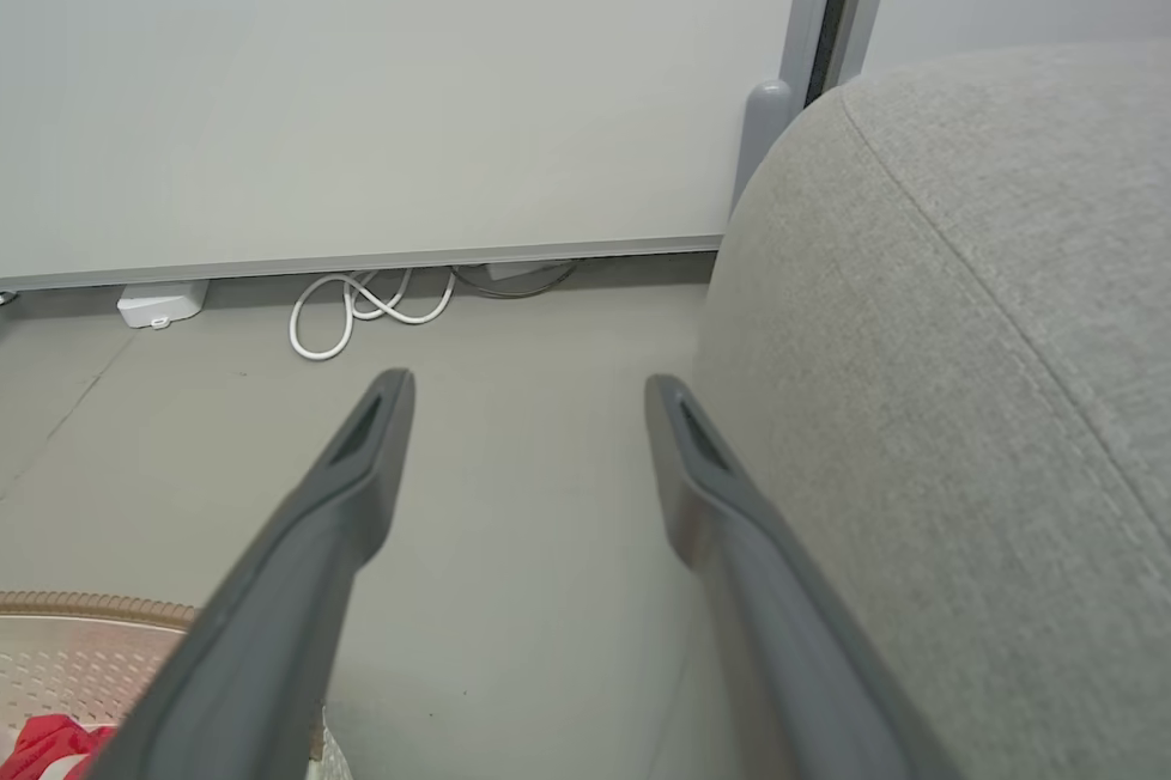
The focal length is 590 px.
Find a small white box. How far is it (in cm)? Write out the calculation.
Position in the image: (152, 302)
Edge pixels: (119, 308), (202, 302)
Span in the image = √((202 - 119)² + (308 - 302)²) = 83 px
Actual span ≈ 9.9 cm
Depth = focal length · actual span / span in the image = 590 · 9.9 / 83 = 70.4 cm
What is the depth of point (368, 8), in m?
0.50
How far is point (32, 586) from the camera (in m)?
0.49
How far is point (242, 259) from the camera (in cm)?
68.2
